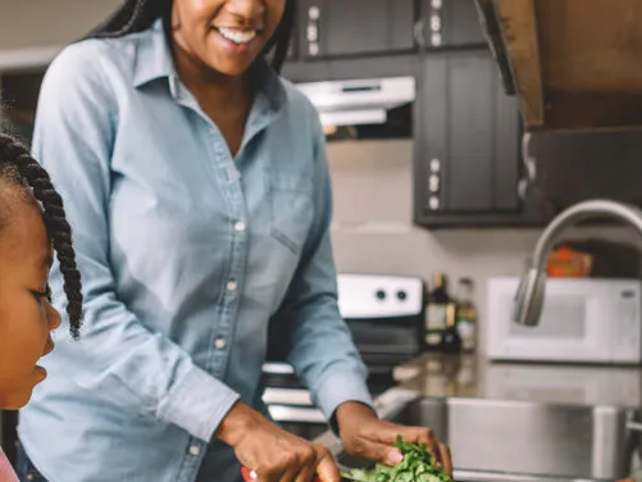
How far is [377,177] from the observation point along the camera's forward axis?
12.6 feet

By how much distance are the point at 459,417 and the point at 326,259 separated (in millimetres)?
897

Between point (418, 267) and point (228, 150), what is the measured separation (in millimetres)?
2609

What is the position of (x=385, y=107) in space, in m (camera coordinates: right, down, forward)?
(0.24, -0.51, 3.42)

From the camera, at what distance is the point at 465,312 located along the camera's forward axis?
3657mm

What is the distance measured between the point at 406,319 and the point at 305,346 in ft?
7.44

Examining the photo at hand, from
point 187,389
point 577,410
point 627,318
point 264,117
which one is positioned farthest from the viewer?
point 627,318

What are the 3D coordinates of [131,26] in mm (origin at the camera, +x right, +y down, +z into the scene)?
(-264, -298, 1240)

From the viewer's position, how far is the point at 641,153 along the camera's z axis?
111 inches

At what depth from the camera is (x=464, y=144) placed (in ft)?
11.2

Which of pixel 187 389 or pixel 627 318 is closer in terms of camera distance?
pixel 187 389

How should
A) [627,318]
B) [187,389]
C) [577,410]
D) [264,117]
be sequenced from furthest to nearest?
[627,318] > [577,410] > [264,117] > [187,389]

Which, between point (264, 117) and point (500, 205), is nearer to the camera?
point (264, 117)

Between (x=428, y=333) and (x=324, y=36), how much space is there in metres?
1.23

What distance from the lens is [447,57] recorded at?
3.41m

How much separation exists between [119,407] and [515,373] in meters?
1.96

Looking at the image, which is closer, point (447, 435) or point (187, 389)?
point (187, 389)

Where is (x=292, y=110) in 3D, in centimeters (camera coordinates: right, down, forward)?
(-4, -19, 132)

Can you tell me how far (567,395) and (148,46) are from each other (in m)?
1.57

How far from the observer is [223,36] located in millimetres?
1168

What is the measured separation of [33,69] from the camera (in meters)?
4.54

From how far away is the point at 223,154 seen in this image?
1.21m

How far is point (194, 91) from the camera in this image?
4.10 ft
